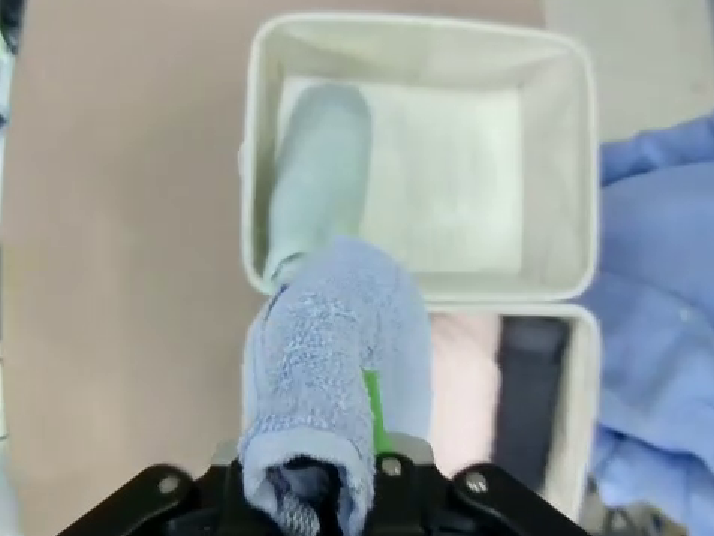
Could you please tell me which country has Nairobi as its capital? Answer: Kenya
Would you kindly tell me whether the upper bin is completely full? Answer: No, it isn't.
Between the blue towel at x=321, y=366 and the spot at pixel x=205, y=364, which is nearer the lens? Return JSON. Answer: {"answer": "blue towel at x=321, y=366"}
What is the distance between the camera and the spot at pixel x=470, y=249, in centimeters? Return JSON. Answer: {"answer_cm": 54.3}
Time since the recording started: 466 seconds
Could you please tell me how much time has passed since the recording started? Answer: 466 seconds have passed since the recording started.
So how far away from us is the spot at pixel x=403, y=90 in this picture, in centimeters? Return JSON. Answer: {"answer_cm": 53.1}
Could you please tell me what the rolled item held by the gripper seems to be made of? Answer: It seems to be made of a soft, fluffy fabric, like terry cloth.
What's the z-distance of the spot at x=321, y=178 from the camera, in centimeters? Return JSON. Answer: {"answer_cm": 40.9}
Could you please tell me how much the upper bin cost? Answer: I'm sorry, but I can't tell the bin's price from the photo.
